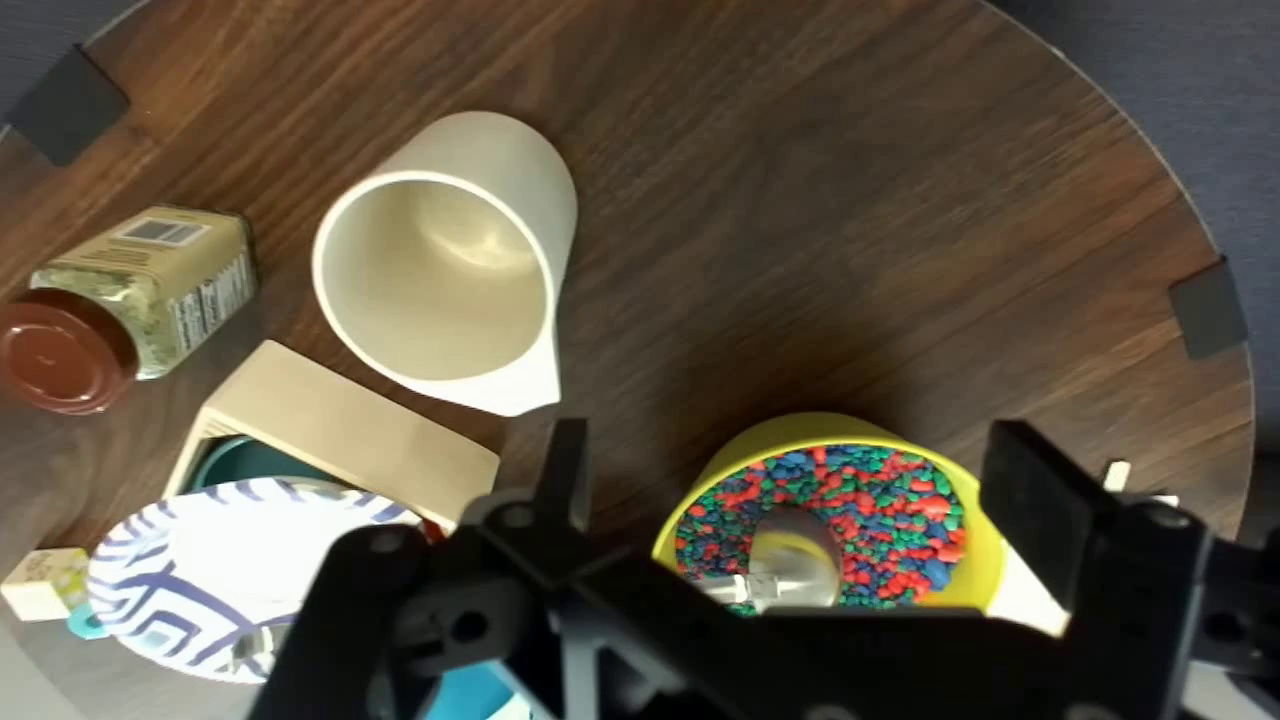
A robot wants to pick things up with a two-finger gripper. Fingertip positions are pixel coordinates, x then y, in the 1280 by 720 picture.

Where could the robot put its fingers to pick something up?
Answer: [[321, 213], [572, 224]]

